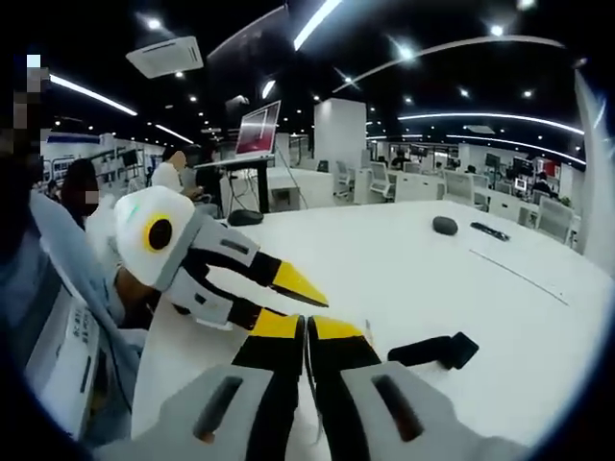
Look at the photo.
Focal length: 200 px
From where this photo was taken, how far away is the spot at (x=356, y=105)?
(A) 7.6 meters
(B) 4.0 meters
B
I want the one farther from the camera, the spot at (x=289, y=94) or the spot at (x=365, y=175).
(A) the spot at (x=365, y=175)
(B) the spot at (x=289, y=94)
B
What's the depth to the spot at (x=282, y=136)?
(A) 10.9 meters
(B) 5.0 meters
B
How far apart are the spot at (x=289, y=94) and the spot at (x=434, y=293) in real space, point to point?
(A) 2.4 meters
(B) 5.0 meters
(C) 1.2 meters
B
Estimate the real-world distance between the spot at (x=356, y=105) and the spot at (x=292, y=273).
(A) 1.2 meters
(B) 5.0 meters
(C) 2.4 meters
B
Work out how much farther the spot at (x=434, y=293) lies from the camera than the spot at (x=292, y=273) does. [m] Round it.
0.1 meters
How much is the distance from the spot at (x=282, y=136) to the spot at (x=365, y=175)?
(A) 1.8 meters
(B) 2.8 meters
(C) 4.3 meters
B
